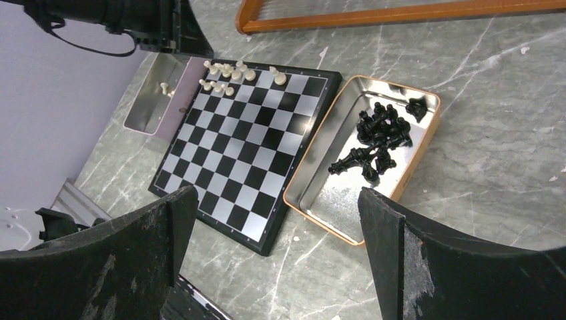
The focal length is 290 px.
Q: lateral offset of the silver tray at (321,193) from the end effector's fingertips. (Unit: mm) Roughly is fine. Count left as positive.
-50
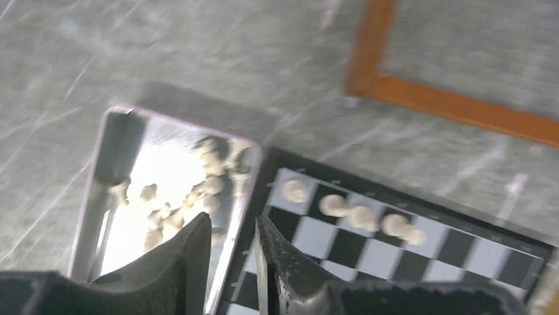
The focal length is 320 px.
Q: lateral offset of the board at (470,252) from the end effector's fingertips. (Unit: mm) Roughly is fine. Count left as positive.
-209
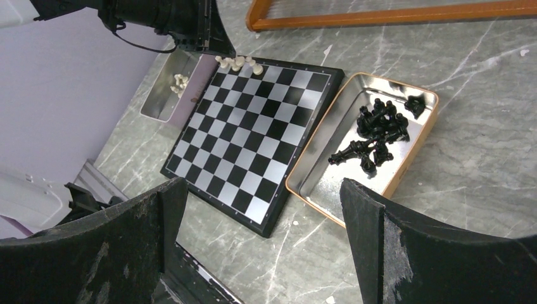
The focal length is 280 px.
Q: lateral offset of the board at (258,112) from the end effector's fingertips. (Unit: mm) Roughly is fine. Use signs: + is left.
22
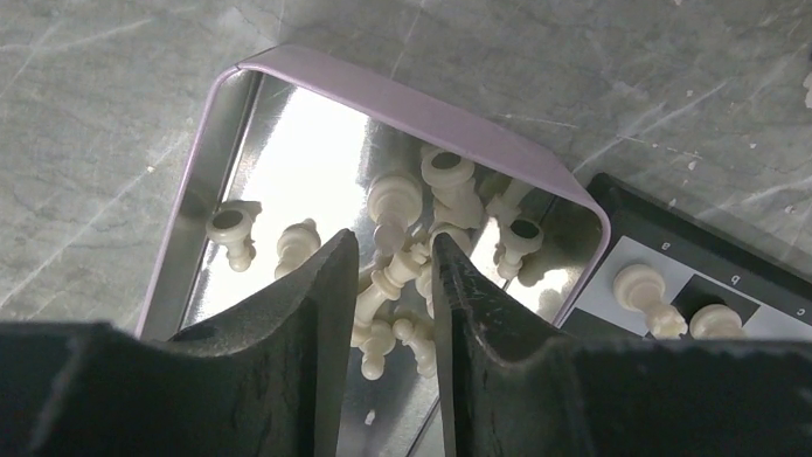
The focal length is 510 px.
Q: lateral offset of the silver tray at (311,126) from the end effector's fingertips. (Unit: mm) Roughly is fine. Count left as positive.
31
